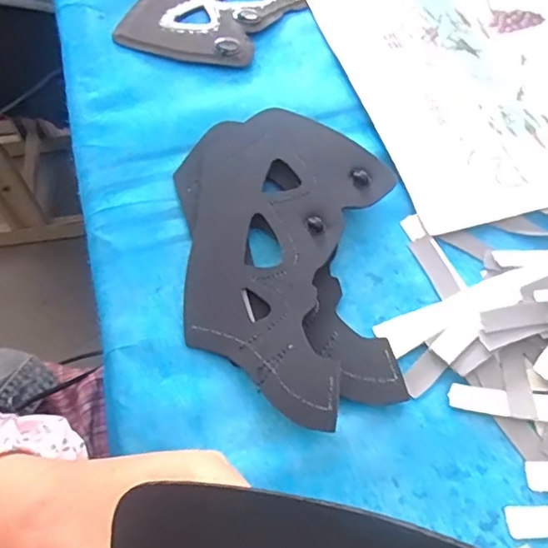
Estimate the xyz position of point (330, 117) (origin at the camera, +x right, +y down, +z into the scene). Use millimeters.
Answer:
(42, -118, 401)

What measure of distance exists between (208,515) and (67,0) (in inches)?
19.87

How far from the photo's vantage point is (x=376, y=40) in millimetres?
445

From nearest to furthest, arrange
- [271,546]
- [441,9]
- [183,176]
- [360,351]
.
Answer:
[271,546]
[360,351]
[183,176]
[441,9]

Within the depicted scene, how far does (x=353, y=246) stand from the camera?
1.105ft

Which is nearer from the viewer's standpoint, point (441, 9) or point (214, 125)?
point (214, 125)

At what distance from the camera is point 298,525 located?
4.51 inches

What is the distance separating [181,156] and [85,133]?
0.08 metres

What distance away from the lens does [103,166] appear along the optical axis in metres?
0.38

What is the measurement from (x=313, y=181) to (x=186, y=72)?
6.53 inches

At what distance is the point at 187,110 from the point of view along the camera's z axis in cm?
40.7

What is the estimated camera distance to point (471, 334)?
292 millimetres

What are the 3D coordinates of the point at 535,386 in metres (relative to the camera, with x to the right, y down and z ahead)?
(0.137, 0.059, 0.280)

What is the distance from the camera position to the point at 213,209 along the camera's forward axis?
349 mm

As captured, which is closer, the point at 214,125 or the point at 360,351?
the point at 360,351

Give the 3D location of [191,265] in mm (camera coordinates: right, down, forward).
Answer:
(-51, -5, 330)

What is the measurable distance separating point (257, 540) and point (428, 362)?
0.637 feet

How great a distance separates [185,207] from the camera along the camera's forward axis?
1.168ft

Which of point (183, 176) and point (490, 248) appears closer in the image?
point (490, 248)

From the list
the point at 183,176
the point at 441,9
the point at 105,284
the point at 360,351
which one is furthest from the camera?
the point at 441,9

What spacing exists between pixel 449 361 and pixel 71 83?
0.36 m

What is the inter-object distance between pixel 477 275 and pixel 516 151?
109mm

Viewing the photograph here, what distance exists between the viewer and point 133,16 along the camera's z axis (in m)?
0.47
